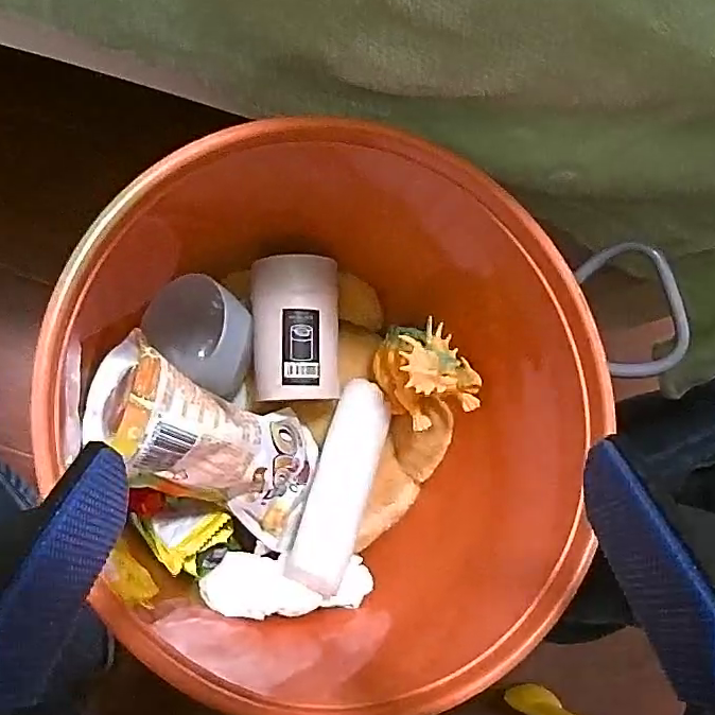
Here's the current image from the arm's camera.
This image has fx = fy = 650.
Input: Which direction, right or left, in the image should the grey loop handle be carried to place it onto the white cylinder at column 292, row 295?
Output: left
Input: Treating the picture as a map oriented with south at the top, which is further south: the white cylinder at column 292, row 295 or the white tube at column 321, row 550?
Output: the white cylinder
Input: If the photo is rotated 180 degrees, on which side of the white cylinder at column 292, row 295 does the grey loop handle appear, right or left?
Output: left
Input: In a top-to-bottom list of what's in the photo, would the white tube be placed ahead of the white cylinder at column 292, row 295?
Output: no
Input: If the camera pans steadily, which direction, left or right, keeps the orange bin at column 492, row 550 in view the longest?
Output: right
